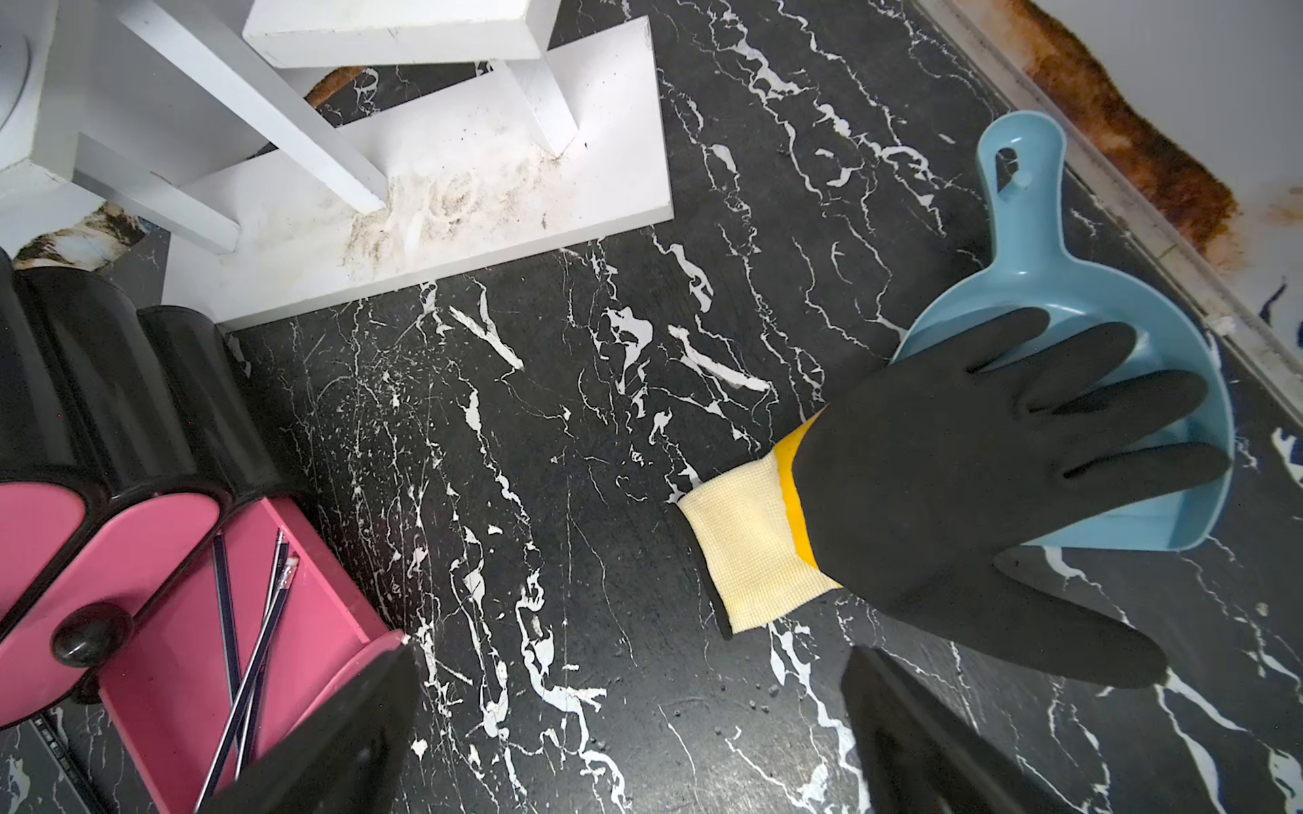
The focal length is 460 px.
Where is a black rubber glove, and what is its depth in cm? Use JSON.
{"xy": [957, 459], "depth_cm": 22.0}
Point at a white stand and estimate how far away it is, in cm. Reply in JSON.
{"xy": [491, 201], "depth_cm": 34.0}
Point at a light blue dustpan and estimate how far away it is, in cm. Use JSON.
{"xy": [1088, 295], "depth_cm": 22.5}
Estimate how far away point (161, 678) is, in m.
0.326
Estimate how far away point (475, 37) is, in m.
0.176
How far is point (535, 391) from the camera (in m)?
0.318
